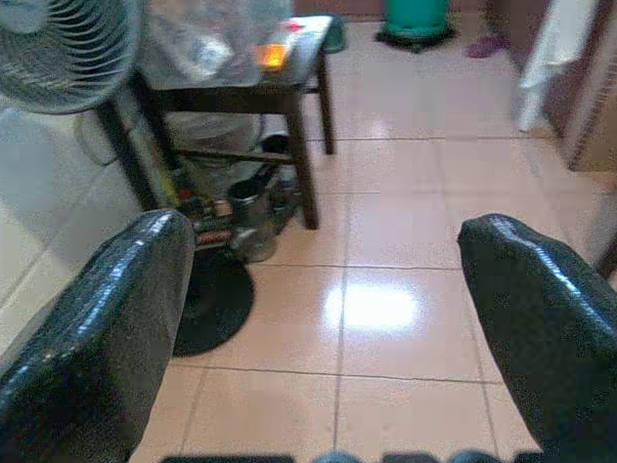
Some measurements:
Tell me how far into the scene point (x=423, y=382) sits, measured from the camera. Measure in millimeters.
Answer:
815 mm.
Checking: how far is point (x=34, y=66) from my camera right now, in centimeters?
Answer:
49.8 cm.
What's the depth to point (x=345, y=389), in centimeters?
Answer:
82.8 cm.
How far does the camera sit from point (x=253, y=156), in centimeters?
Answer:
98.5 cm.
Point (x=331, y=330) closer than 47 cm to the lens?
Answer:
No.
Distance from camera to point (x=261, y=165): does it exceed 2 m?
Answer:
No.
